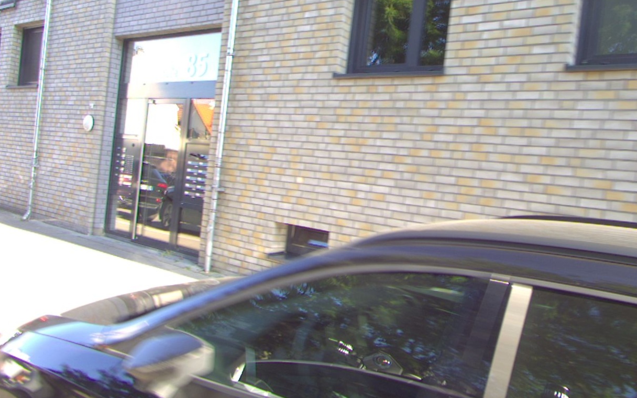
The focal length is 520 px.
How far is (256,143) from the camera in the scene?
269 inches

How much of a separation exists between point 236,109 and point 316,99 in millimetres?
1386

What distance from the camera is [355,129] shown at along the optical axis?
5760mm

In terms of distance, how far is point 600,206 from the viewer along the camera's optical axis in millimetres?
4036

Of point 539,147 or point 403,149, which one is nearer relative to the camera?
point 539,147

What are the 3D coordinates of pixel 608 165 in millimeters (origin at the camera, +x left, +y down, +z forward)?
(-2396, -269, 4000)

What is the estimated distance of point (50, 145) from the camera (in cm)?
1053

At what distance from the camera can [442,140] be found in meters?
5.04

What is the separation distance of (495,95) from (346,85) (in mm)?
1817

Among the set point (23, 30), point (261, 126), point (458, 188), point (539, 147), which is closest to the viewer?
point (539, 147)

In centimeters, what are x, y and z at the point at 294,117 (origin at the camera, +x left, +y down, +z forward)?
(27, -95, 638)

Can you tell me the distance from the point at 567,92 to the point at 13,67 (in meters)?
11.6

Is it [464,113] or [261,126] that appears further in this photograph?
[261,126]

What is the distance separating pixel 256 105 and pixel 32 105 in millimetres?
6474

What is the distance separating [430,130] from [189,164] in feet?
13.8

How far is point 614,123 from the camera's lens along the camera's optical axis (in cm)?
400

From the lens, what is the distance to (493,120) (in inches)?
185

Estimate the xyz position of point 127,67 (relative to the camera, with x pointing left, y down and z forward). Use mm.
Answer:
(3271, -2205, 9594)

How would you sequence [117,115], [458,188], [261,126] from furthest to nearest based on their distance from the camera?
[117,115]
[261,126]
[458,188]

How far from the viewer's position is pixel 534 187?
4.40 meters

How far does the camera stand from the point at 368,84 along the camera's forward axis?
569cm

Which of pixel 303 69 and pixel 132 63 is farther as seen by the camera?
pixel 132 63

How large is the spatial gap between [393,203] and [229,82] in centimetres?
305
